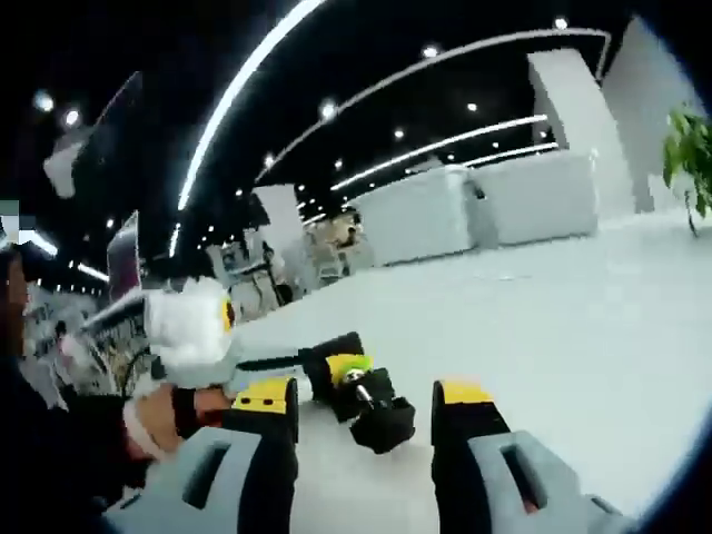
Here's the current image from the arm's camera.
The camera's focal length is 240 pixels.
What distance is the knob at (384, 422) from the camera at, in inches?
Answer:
Around 4.0 inches.
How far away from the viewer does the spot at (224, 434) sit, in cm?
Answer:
Around 5.3 centimeters.
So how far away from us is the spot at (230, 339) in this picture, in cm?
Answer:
Around 16.1 centimeters.
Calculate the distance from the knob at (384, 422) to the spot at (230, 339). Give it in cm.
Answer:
Around 13.5 centimeters.
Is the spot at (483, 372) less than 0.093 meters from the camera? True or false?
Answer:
False.
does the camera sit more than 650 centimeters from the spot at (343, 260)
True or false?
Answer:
False.
